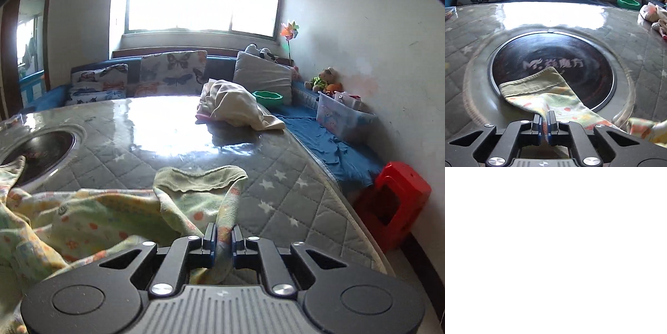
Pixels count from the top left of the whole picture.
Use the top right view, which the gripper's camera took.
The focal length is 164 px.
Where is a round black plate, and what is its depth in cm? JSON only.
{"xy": [587, 61], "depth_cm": 31.6}
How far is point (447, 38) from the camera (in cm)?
34.6
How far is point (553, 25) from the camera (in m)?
0.408
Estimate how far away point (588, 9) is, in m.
0.519
